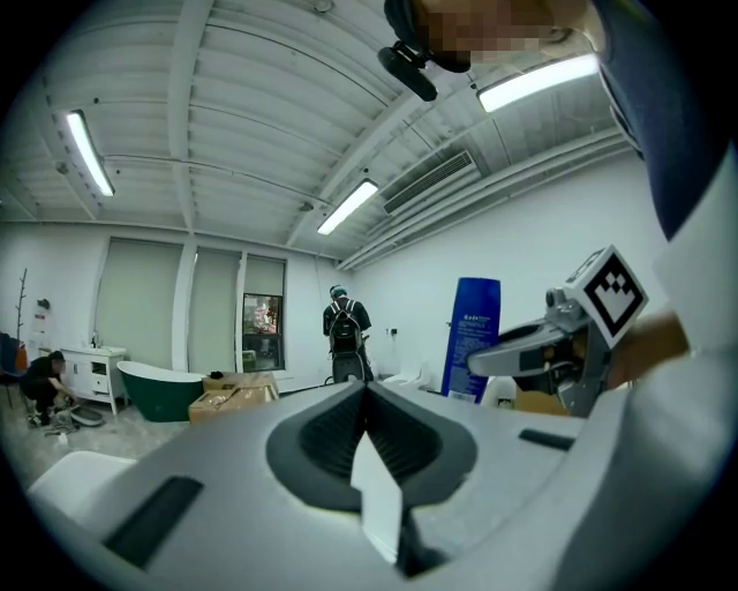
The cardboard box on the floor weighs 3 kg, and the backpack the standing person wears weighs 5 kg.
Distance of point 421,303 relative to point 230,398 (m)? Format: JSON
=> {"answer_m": 2.64}
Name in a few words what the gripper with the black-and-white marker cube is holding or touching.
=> A blue bottle.
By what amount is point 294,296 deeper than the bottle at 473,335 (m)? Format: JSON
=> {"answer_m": 2.96}
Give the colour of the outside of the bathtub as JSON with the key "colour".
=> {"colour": "dark green"}
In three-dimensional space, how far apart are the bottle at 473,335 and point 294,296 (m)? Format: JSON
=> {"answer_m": 3.31}
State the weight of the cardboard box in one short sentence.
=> The cardboard box weighs 3 kg.
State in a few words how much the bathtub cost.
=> Can't tell from the photo.
